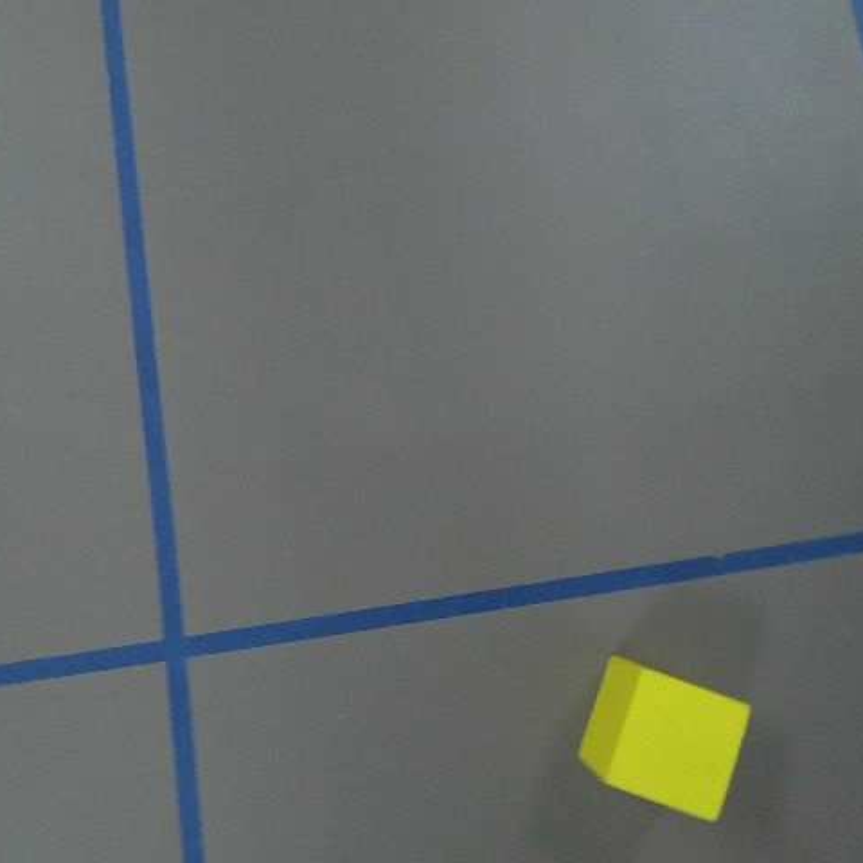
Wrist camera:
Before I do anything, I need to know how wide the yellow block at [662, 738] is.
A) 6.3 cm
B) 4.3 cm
A
